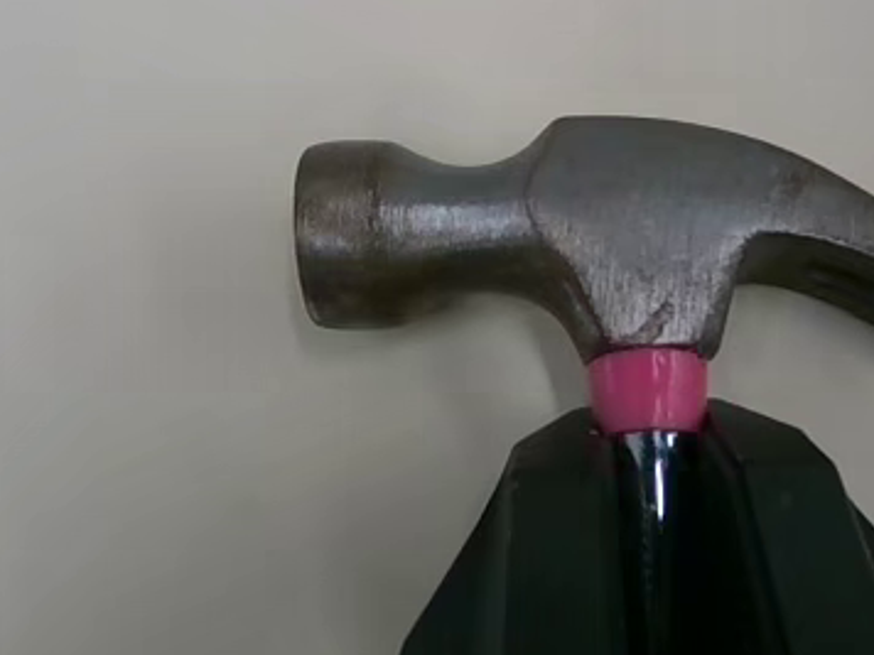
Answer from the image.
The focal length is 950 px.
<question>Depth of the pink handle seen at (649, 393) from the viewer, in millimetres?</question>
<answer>I'd estimate 91 millimetres.</answer>
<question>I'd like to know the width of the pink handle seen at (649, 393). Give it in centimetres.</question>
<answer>I'd estimate 1.1 centimetres.</answer>
